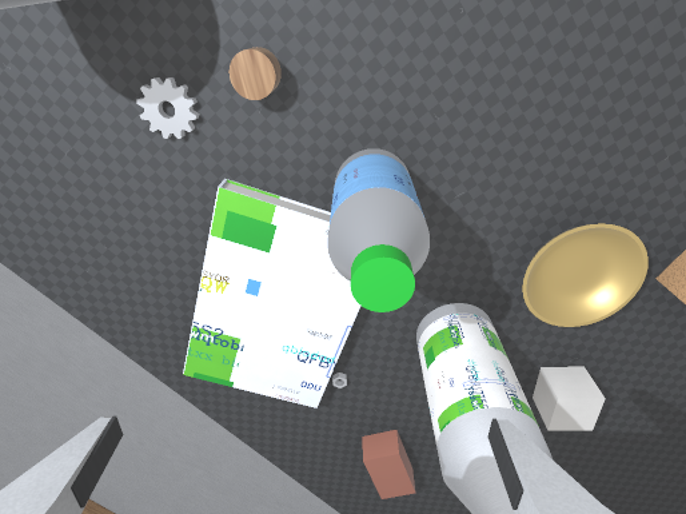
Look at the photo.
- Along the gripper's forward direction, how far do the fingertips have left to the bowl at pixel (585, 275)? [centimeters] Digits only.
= 22.3
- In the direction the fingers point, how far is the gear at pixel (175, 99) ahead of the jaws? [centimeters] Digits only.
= 22.6
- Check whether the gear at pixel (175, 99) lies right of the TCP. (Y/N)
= N.
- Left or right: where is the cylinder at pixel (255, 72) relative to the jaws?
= left
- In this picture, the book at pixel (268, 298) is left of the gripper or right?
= left
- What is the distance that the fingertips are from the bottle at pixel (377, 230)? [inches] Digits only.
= 4.6
